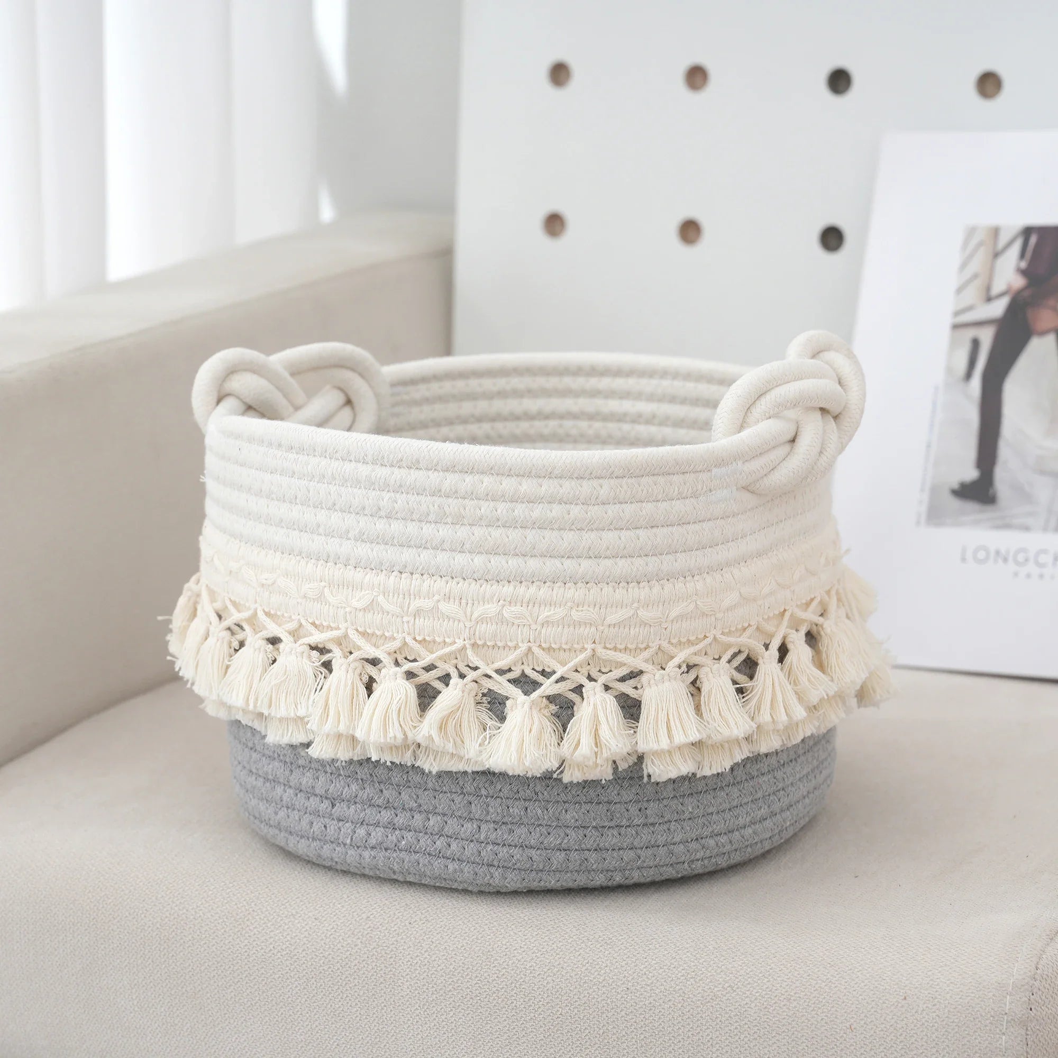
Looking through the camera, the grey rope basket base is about 34.6 in away.
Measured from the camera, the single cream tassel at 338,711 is 34.1 in away.
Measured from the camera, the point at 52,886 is 35.8 in away.
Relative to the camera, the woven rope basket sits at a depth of 33.8 in.
